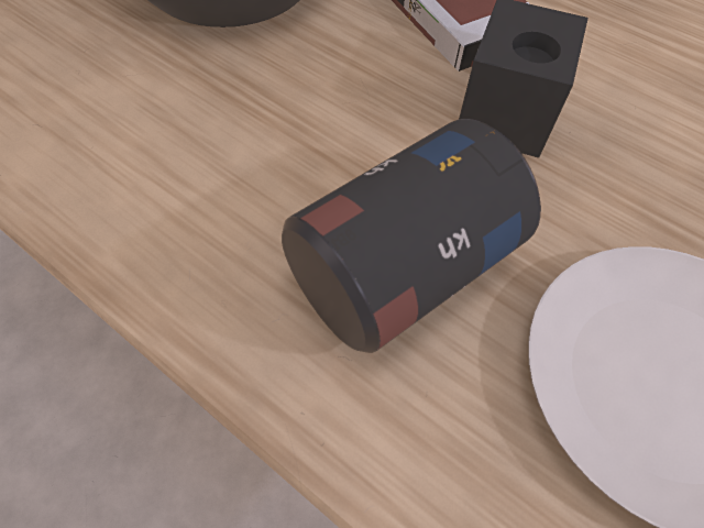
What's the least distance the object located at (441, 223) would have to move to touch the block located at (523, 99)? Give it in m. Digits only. 0.05
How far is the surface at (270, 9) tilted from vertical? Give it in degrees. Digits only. 32
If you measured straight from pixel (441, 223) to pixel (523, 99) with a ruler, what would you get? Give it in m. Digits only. 0.13
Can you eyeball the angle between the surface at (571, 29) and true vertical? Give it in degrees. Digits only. 90
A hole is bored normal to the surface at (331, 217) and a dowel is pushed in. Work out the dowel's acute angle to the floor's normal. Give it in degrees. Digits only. 17
